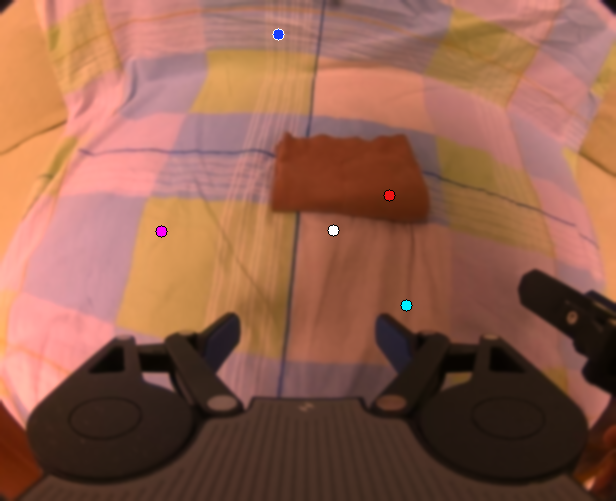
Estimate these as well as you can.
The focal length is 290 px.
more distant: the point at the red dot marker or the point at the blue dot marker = point at the blue dot marker
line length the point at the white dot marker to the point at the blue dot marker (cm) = 30
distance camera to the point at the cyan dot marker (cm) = 25
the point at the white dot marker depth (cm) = 27
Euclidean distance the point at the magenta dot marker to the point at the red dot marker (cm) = 23
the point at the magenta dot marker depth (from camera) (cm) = 27
